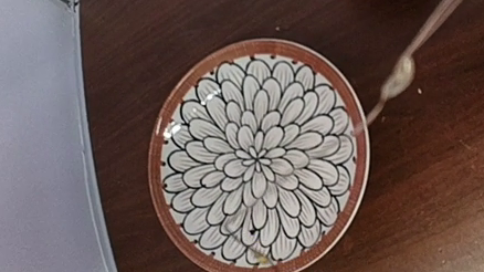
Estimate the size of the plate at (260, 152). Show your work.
Physical span: about 19.5 cm
Edges: (259, 40), (259, 268)
Span in the image = 268 - 40 = 228 px
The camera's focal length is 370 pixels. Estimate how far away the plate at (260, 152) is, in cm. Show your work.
Depth = focal length * physical span / span in the image = 370 * 19.5 / 228 = 31.6 cm
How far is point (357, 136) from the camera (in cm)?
27.8
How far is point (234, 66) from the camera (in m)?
0.343
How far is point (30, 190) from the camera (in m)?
0.360
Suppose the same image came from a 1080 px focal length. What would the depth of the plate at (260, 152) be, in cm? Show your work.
Depth = focal length * physical span / span in the image = 1080 * 19.5 / 228 = 92.4 cm
